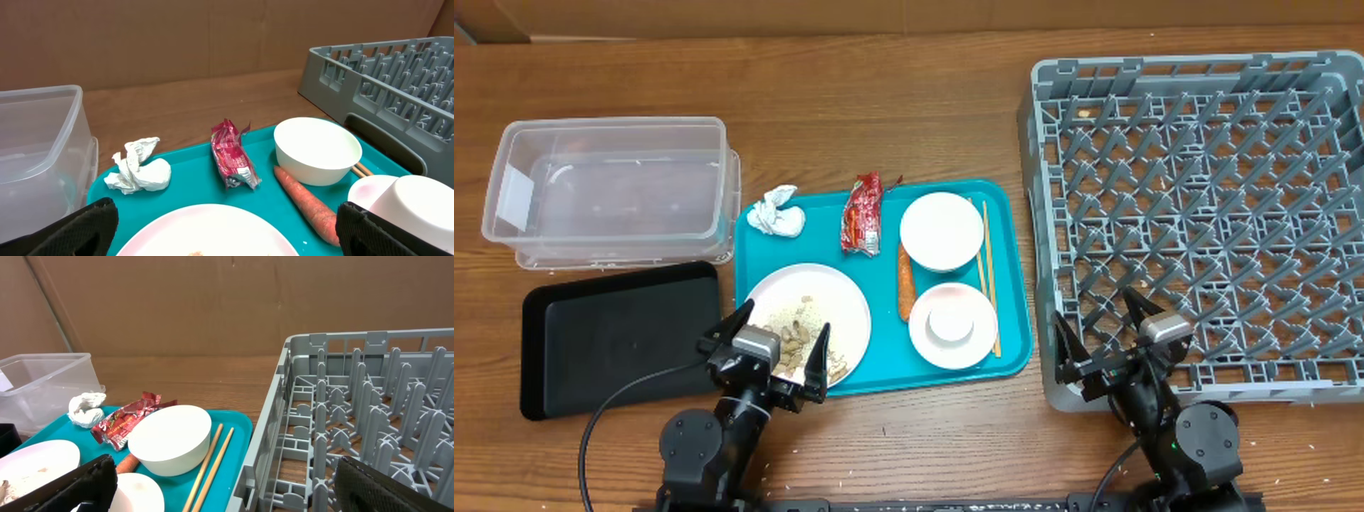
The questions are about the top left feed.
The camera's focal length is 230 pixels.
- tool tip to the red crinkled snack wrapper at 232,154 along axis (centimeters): 22
